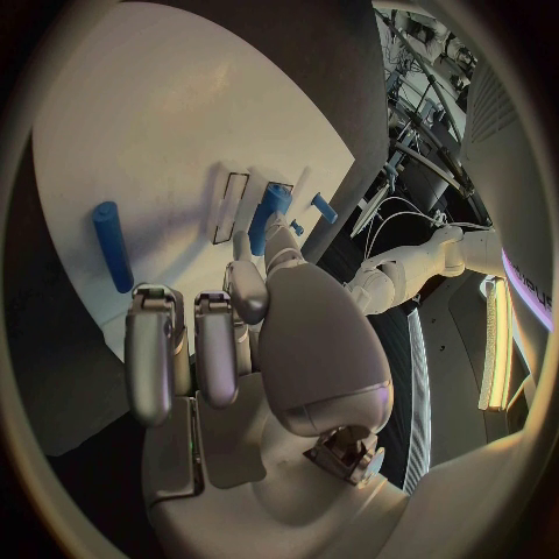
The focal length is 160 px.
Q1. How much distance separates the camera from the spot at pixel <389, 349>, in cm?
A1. That's 147.9 centimetres.

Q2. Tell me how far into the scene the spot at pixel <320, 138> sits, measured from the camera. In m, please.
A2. The depth is 0.148 metres.

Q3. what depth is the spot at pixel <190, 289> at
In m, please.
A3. It's roughly 0.159 metres from the lens.

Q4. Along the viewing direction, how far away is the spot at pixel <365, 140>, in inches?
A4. 9.1 inches.

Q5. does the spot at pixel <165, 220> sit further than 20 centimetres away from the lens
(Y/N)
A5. N

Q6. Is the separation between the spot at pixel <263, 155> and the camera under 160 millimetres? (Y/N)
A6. Y

